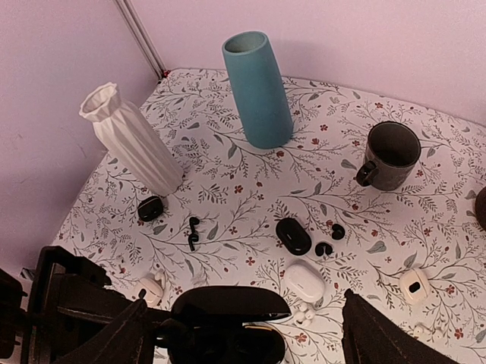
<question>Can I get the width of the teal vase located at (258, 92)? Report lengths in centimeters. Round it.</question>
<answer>8 cm</answer>
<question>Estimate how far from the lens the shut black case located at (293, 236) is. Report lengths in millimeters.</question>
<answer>385 mm</answer>
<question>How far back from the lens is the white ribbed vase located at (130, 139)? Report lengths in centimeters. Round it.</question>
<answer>37 cm</answer>
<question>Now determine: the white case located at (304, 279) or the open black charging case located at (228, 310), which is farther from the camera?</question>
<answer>The white case</answer>
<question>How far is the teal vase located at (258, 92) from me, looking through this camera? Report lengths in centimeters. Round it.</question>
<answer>39 cm</answer>
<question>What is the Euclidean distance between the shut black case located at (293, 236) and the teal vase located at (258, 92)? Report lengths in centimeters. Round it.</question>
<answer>23 cm</answer>
